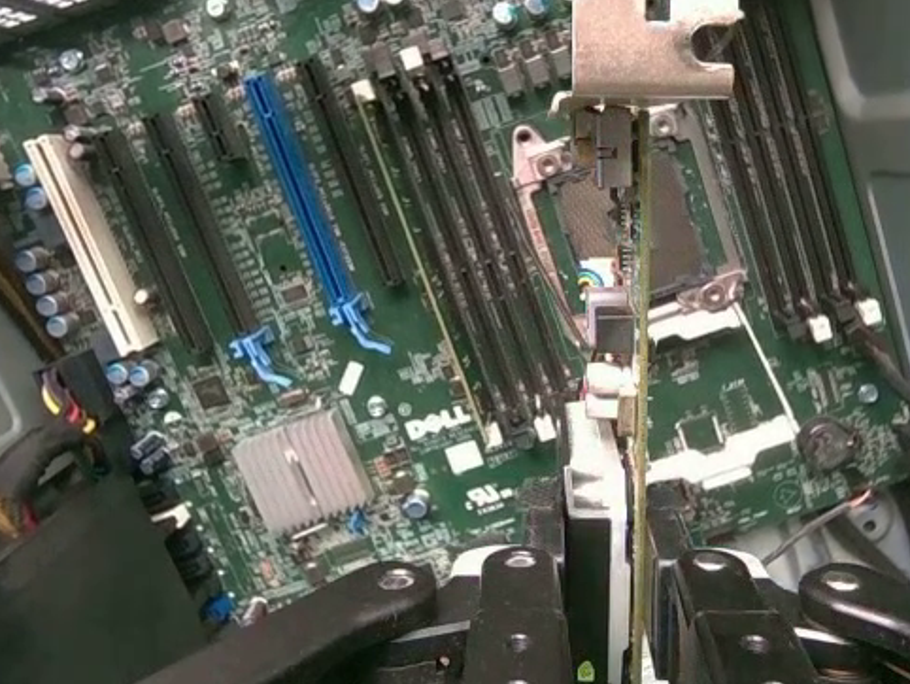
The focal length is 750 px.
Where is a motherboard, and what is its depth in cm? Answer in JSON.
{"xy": [299, 195], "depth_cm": 28.0}
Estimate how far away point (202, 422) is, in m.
0.30
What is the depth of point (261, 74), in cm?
27.2
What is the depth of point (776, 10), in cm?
28.4
